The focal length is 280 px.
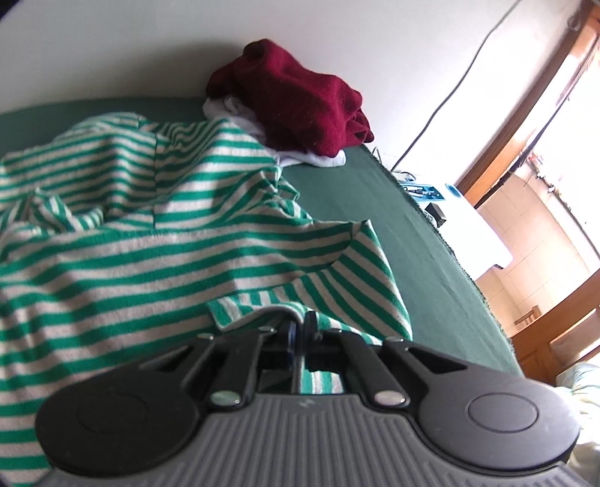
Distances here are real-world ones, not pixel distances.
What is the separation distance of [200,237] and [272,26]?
421 millimetres

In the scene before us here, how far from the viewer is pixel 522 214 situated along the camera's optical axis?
1.96 meters

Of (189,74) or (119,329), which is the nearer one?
(119,329)

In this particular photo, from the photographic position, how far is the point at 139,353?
0.15m

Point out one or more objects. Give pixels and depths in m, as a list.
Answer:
- green-and-white striped garment (150, 232): 0.205 m
- maroon garment (296, 101): 0.348 m
- dark green cover (394, 225): 0.401 m

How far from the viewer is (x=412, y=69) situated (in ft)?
1.93

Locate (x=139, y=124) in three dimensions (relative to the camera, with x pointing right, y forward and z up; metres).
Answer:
(-0.211, 0.281, 0.159)

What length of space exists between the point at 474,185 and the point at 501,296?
54.24 inches

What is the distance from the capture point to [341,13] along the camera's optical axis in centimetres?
40.2

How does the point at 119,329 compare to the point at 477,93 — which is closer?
the point at 119,329

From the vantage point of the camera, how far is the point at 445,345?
0.28 m

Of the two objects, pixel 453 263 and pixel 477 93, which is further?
pixel 477 93

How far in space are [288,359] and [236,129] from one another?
28.9 cm

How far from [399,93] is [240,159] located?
0.56 m

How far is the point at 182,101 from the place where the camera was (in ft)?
1.33

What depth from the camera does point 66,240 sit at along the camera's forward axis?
15.2 cm

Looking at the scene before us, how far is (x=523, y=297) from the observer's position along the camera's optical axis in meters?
2.02

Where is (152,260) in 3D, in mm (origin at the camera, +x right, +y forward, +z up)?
(-123, 199, -7)
